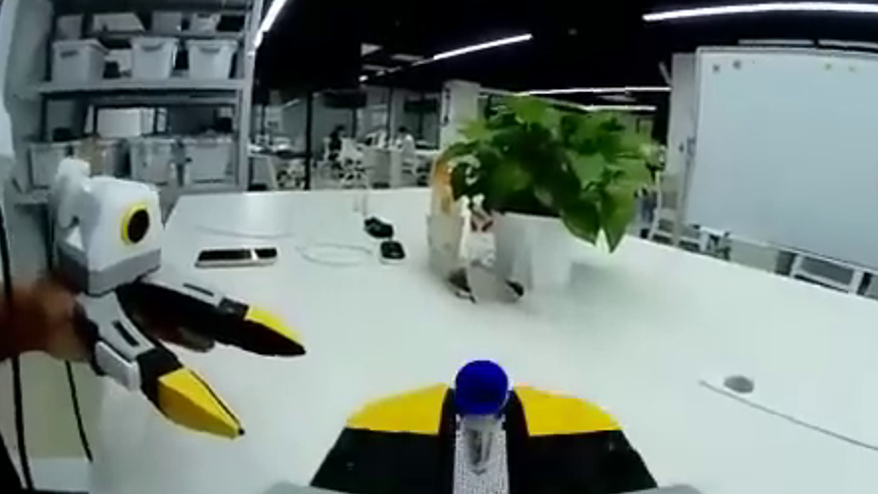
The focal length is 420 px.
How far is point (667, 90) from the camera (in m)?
4.739
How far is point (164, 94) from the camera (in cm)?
200.7
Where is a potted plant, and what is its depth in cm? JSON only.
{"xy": [546, 166], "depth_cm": 64.3}
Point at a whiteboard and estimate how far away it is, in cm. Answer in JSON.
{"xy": [803, 130], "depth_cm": 94.5}
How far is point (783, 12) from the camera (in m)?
3.029
